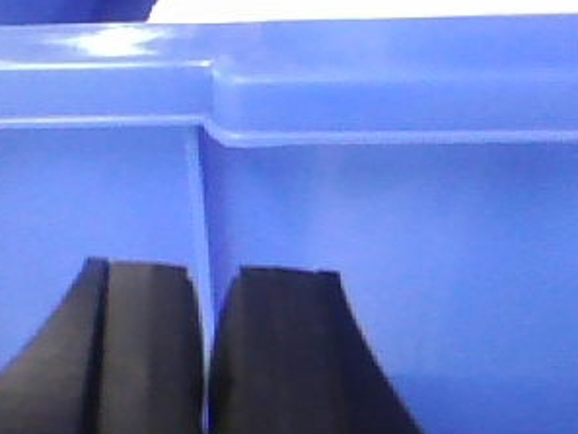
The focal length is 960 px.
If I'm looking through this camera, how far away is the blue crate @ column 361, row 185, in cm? 20.8cm
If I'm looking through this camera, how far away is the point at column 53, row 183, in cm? 20.8cm
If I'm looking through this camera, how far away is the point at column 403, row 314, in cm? 24.0cm
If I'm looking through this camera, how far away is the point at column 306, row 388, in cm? 9.1cm
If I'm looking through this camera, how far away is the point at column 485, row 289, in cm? 23.4cm
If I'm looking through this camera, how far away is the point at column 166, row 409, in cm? 8.9cm
